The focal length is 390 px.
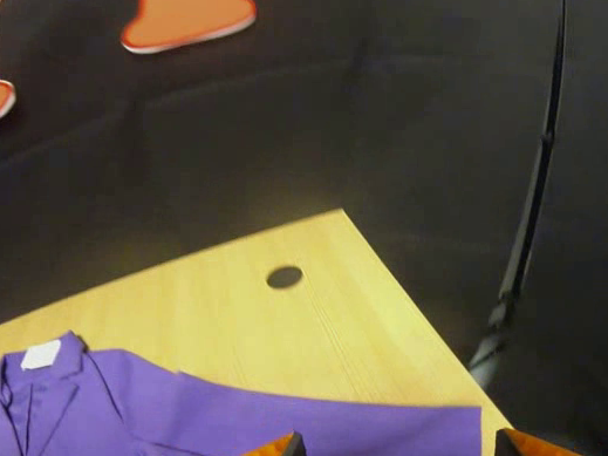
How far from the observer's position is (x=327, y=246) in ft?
1.92

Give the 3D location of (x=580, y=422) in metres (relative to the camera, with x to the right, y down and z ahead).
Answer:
(0.633, 0.509, 0.592)

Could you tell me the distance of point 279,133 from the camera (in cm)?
51.8

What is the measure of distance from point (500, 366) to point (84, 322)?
0.96 meters

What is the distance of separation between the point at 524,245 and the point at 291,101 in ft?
1.82

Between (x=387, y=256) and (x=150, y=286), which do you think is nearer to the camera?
(x=150, y=286)

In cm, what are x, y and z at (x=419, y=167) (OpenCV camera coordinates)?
(18.5, -11.7, 59.2)

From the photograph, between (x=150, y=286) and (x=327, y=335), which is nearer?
(x=327, y=335)

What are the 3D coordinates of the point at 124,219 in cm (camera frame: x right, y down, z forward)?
(-27.6, -2.3, 53.2)

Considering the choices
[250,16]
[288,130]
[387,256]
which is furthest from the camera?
[387,256]

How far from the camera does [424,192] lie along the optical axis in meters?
0.62

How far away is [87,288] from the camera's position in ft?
1.94

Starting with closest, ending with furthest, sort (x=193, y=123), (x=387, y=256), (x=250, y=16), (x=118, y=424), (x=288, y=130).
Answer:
(x=118, y=424) → (x=250, y=16) → (x=193, y=123) → (x=288, y=130) → (x=387, y=256)

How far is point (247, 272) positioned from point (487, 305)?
587 mm

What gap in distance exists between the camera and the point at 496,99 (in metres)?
0.52

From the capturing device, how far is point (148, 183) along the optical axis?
507 mm

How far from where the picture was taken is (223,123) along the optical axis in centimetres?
48.3

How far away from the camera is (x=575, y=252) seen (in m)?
0.55

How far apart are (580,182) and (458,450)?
0.53m

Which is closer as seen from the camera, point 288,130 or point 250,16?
point 250,16

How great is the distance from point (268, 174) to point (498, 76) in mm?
397

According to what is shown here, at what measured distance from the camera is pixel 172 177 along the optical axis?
0.52 meters

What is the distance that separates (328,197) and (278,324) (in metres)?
0.27
